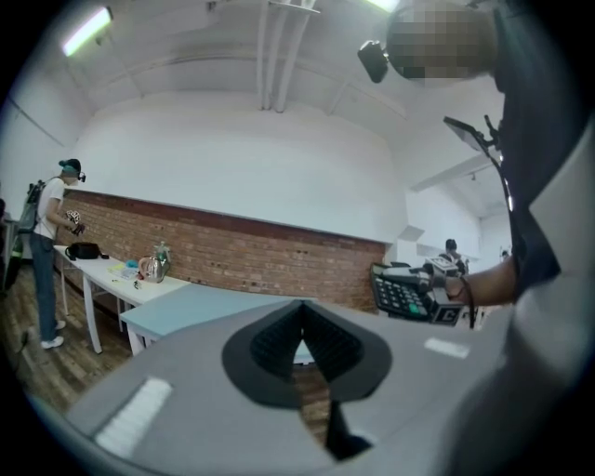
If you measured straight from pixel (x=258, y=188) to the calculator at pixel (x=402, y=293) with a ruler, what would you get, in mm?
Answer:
Approximately 1209 mm.
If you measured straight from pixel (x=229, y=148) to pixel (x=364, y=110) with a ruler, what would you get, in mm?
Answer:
Approximately 1765 mm.
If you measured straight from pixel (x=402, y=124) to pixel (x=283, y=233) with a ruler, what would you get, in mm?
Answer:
Approximately 2282 mm.
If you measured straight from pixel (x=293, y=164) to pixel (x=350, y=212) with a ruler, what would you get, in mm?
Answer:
Approximately 741 mm.
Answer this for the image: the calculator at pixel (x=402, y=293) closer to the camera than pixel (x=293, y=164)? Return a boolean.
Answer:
True
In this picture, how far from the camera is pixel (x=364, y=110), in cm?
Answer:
Approximately 140.8 cm.
